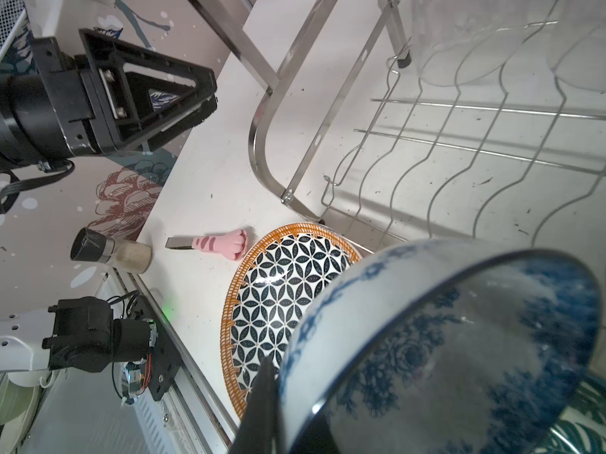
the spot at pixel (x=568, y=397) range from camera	10.6 cm.
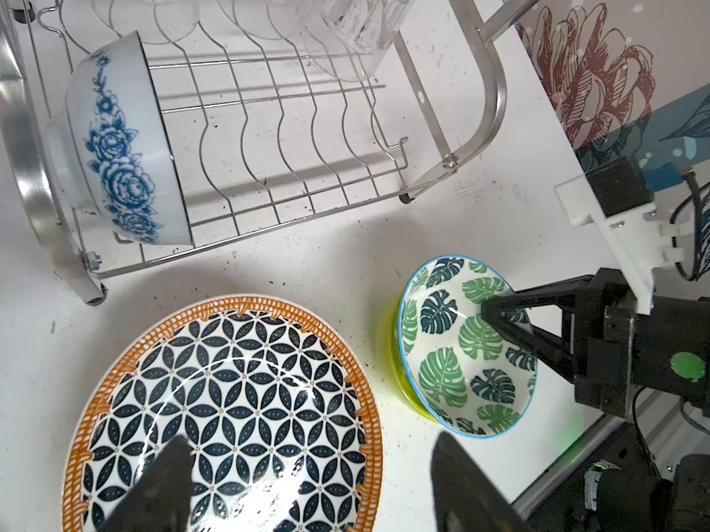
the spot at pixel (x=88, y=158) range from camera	17.0 cm.
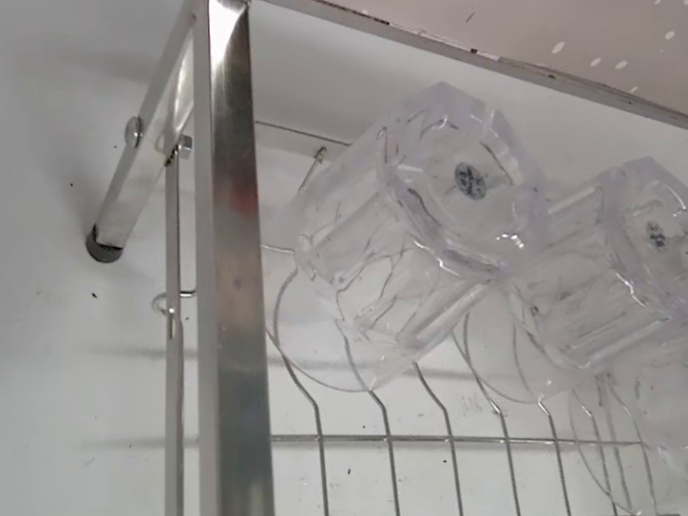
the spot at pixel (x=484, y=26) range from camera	52.4 cm.
